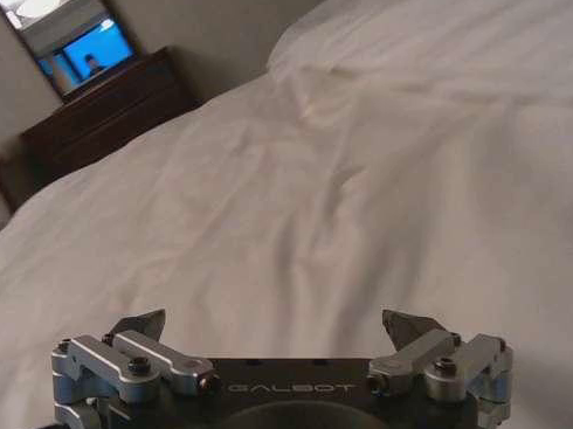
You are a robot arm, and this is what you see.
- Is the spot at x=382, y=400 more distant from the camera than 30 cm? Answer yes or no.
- no
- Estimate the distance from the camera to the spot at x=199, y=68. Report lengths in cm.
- 341.3 cm
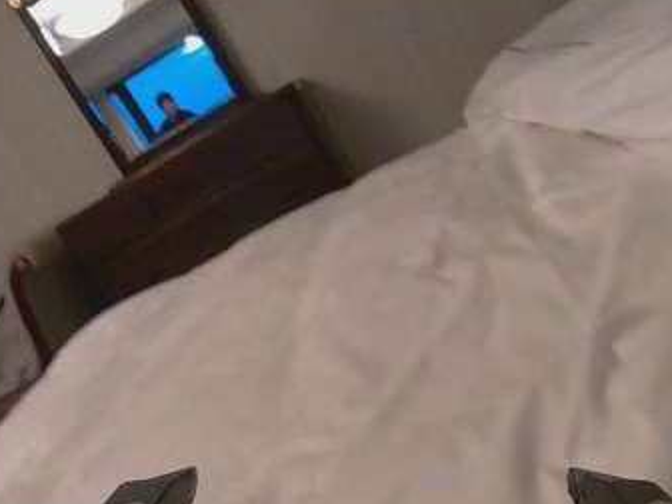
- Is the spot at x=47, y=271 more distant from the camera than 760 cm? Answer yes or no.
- no
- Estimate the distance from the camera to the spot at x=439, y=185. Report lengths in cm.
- 107.0 cm
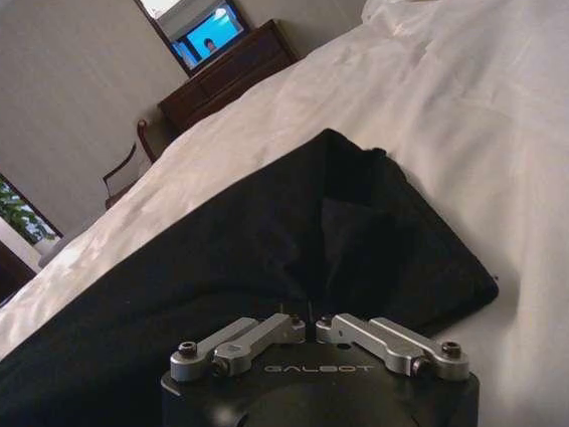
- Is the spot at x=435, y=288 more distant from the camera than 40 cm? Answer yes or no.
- no
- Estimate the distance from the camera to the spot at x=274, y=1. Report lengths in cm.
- 331.9 cm
